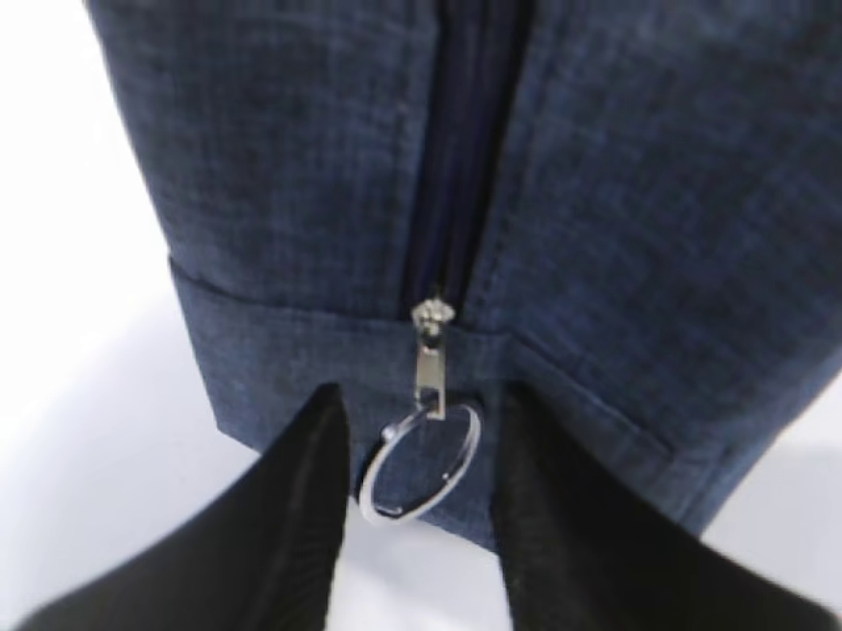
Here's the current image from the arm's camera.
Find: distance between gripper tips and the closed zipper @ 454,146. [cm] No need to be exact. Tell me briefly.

Straight-line range from the fingertips to the closed zipper @ 454,146: 6 cm.

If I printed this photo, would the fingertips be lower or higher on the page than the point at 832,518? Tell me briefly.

In the photo, the fingertips appear higher than the point at 832,518.

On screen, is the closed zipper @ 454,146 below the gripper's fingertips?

No.

